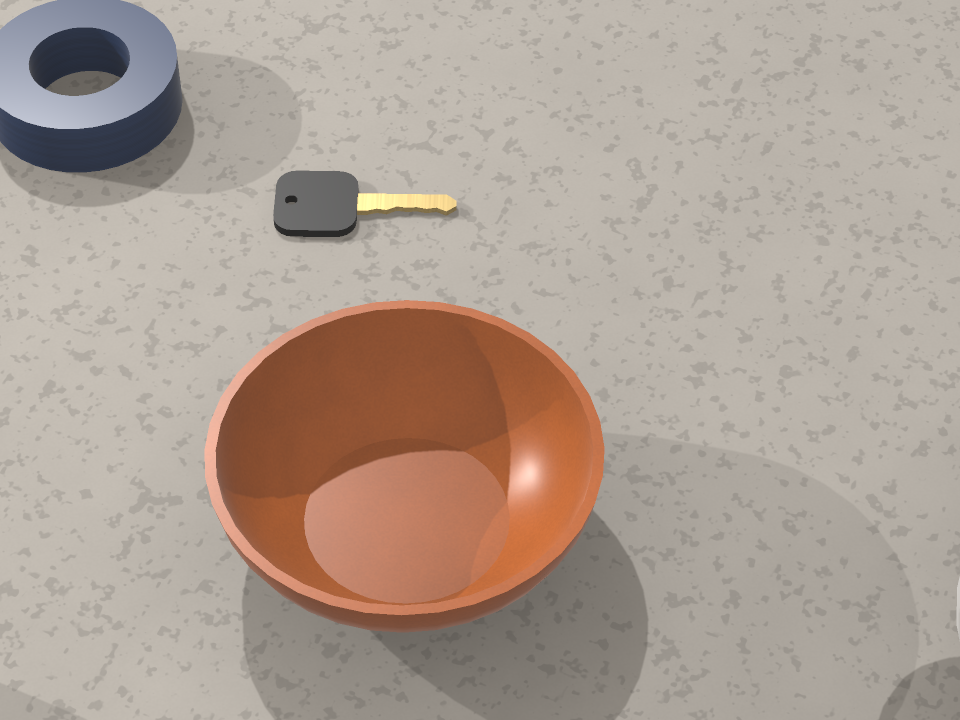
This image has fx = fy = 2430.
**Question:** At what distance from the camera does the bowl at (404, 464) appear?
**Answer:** 0.684 metres

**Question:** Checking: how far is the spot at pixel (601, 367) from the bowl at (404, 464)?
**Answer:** 0.069 metres

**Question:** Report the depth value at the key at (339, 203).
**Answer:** 0.752 metres

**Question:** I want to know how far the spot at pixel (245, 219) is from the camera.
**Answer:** 0.751 metres

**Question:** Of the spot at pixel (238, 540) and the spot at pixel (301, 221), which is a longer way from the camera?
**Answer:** the spot at pixel (301, 221)

